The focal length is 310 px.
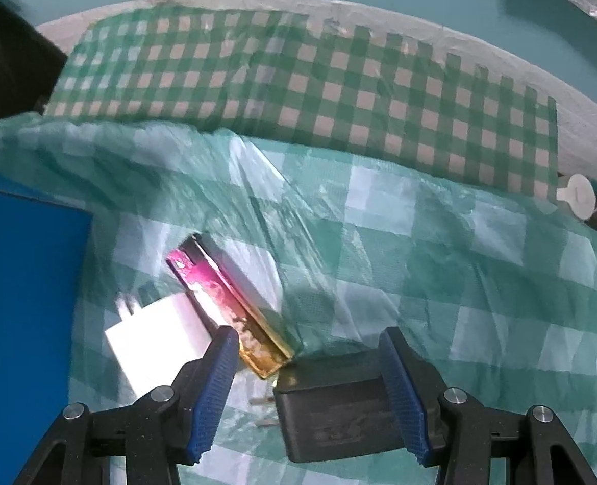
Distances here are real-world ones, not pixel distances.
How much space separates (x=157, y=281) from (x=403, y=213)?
0.436 feet

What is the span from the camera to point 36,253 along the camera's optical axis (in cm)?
12.1

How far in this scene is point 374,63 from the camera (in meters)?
0.484

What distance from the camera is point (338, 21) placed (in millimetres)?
477

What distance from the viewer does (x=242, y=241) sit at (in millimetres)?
155

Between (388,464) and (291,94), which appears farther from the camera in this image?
(291,94)

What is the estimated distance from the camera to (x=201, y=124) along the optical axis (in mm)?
510

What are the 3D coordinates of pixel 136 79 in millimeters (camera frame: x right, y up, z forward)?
(-344, 346, 538)

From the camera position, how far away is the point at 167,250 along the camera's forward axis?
158mm

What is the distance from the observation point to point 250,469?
0.484 ft

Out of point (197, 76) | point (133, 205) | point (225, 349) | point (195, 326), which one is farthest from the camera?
point (197, 76)

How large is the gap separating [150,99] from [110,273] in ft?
1.692

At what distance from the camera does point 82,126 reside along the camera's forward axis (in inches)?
6.45

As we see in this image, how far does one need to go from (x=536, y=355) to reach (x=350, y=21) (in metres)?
0.586

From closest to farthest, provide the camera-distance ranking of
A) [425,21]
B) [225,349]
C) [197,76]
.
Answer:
[225,349] < [425,21] < [197,76]

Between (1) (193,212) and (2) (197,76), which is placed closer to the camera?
(1) (193,212)

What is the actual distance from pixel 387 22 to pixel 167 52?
43.9cm

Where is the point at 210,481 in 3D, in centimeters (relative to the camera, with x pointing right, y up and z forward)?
(-5.6, -14.7, 14.8)

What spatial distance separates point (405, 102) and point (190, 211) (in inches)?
18.46

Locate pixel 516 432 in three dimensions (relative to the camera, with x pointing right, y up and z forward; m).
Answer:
(0.058, -0.050, 0.058)

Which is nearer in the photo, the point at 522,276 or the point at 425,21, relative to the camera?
the point at 522,276

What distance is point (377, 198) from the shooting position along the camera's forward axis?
0.495ft

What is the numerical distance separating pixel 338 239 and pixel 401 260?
3.3cm
